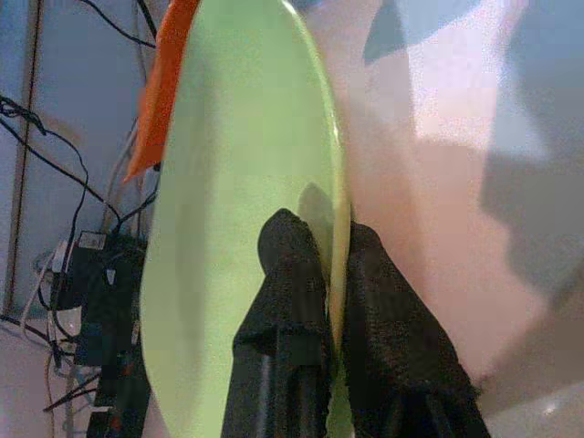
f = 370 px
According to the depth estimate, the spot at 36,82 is four hundred sixty-eight millimetres from the camera.
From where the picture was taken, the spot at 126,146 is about five hundred thirty-three millimetres away.
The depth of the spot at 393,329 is sixty-two millimetres.
